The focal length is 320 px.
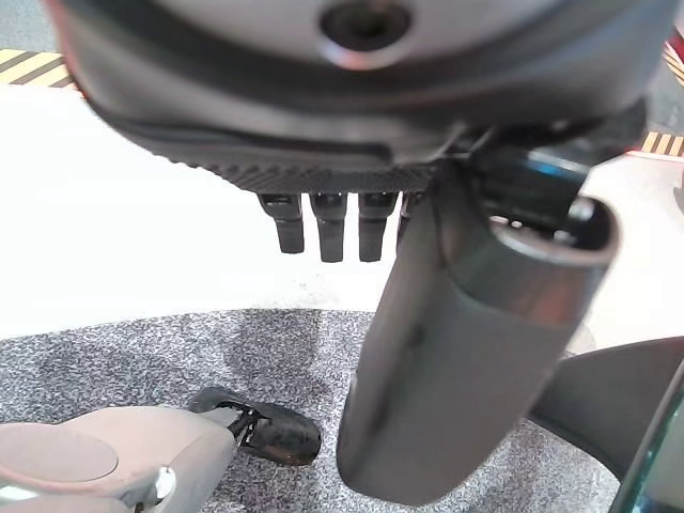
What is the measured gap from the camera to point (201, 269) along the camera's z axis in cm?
51.6

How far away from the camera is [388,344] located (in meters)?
0.063

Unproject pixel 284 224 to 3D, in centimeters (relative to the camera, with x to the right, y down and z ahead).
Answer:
(-3.7, -2.2, 16.3)

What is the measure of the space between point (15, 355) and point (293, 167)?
1.946 feet

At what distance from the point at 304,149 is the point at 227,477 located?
532 mm

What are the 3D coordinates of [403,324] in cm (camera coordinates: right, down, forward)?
(0.8, 1.0, 5.9)

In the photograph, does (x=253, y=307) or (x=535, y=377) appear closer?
(x=535, y=377)

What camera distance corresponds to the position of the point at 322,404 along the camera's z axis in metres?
0.509

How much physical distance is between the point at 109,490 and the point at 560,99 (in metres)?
0.237

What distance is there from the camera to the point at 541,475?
587 mm

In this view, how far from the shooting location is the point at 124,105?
4.8cm

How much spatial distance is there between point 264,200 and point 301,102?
10.2 cm

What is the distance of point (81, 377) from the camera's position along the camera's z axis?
443mm

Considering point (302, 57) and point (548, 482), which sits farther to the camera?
point (548, 482)

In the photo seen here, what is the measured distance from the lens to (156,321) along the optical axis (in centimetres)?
48.4

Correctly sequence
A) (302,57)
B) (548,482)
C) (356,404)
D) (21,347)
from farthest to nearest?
(548,482) → (21,347) → (356,404) → (302,57)

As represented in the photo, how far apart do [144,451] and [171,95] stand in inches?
9.31

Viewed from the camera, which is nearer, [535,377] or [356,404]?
[535,377]

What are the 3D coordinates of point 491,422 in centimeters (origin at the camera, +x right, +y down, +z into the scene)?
(2.6, 3.0, 6.4)

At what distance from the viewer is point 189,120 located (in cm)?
5.0

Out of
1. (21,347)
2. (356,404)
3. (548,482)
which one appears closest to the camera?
(356,404)

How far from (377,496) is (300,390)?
445 mm

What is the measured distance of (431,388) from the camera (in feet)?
0.197
